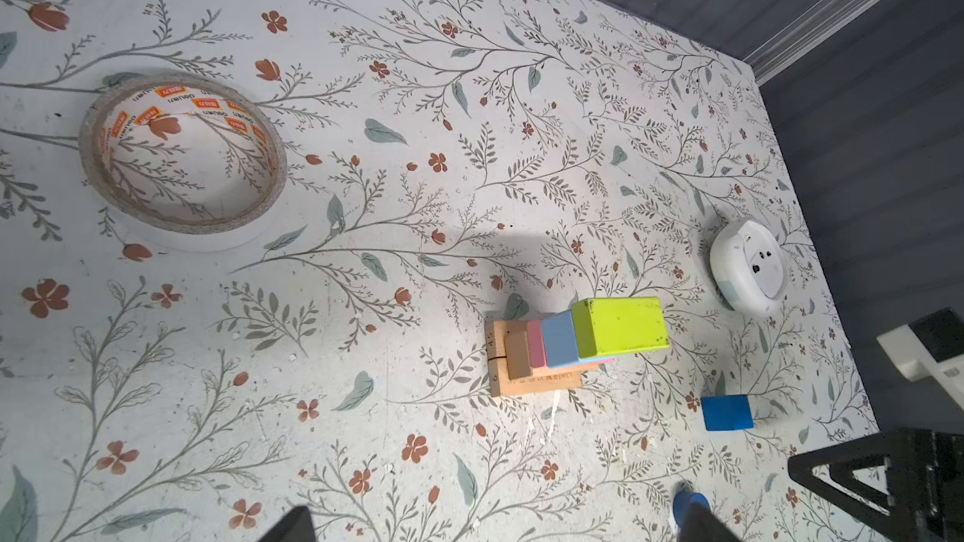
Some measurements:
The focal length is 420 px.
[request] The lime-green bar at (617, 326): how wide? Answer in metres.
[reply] Somewhere near 0.030 m.
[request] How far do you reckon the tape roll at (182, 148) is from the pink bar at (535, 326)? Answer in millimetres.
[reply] My estimate is 234 mm.
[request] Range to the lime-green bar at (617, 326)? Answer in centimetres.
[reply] It's 23.4 cm away.
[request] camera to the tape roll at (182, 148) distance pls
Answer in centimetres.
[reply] Maybe 24.4 cm.
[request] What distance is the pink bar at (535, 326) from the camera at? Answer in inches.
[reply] Close to 10.6 in.
